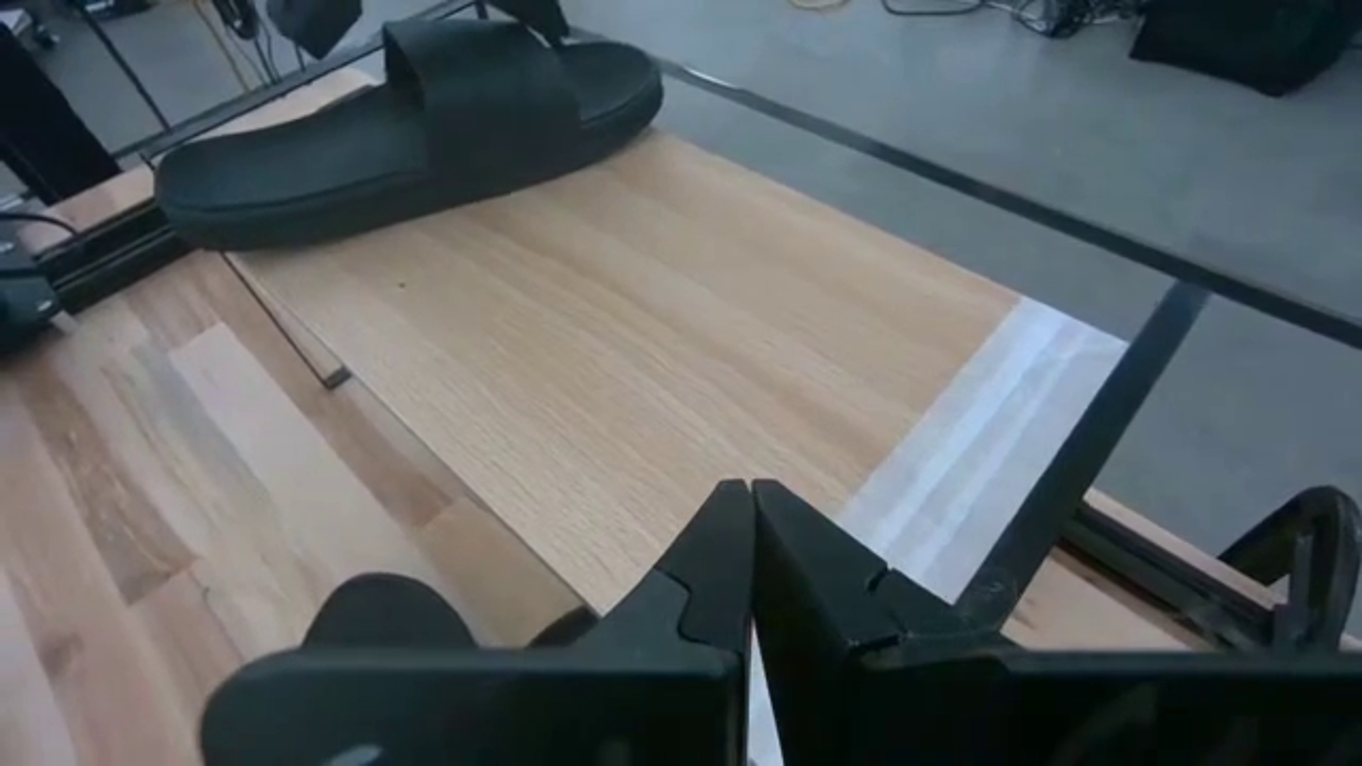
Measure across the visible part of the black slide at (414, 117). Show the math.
True span ≈ 24.0 cm
Opposite edges: (156, 187), (645, 55)
Span in pixels = √((645 − 156)² + (187 − 55)²) = 507 px
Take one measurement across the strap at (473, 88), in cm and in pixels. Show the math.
True span ≈ 7.8 cm
Opposite edges: (407, 96), (565, 77)
Span in pixels = √((565 − 407)² + (96 − 77)²) = 159 px
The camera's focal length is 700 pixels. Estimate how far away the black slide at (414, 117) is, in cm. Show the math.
Depth = focal length × true span / span in pixels = 700 × 24.0 / 507 = 33.1 cm
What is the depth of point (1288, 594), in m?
0.31
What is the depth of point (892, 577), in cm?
7.2
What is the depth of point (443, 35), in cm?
31.9
